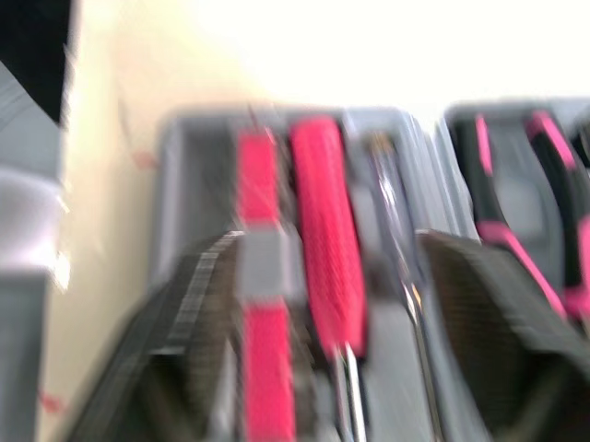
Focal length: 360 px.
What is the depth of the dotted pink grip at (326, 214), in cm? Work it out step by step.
Actual span ≈ 9.6 cm
Edge pixels: (315, 117), (342, 344)
Apparent span = √((342 − 315)² + (344 − 117)²) = 229 px
Depth = focal length × actual span / apparent span = 360 × 9.6 / 229 = 15.1 cm
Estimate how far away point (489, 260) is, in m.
0.071
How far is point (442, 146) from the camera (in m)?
0.156
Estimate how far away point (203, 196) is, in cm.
15.4
